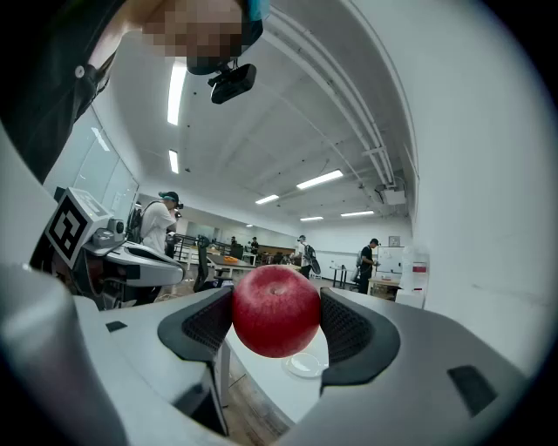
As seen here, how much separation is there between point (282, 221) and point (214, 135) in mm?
4831

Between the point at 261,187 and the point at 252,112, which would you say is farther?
the point at 261,187

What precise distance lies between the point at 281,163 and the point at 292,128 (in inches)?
49.56

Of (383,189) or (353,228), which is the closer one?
(383,189)

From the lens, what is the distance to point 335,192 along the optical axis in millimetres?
4489

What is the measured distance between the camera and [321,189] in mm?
4388

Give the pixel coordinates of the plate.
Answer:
(305, 365)

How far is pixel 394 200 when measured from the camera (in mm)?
2949

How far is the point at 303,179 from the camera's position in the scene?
4.24 metres

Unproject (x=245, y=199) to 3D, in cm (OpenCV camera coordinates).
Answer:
(-145.2, -103.4, 573.7)

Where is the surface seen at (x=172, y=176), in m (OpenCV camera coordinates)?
(-4.035, -1.785, 4.091)

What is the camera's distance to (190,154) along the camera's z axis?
3604 mm

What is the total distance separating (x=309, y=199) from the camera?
545.1 centimetres

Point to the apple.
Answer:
(275, 311)

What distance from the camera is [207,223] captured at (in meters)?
5.61

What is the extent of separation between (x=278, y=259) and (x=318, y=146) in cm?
440.8

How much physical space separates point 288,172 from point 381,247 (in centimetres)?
428.7

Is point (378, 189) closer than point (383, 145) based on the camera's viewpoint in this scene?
No

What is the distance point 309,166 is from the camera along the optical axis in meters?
3.53
